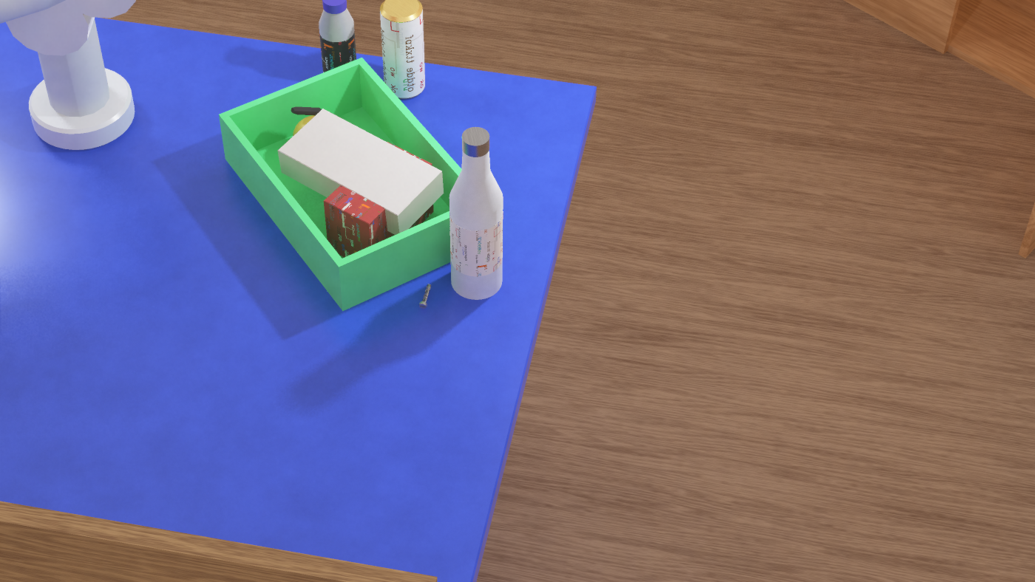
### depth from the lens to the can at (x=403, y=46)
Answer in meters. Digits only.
2.26

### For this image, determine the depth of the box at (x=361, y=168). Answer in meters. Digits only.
2.12

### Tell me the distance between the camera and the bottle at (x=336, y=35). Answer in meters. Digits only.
2.28

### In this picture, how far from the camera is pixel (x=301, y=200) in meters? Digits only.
2.20

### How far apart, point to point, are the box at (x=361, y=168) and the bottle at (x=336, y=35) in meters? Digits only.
0.25

